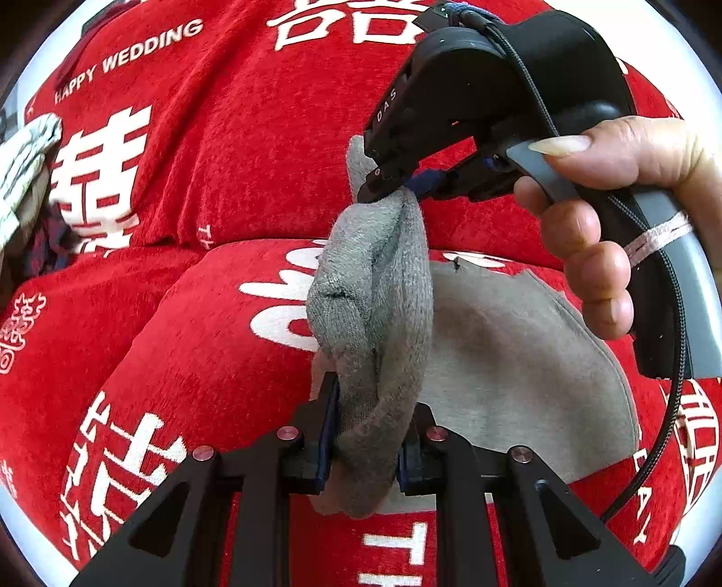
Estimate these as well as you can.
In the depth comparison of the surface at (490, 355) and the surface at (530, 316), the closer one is the surface at (490, 355).
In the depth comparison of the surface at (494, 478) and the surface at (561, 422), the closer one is the surface at (494, 478).
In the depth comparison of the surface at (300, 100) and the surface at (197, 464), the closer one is the surface at (197, 464).
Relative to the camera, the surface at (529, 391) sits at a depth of 0.195m.
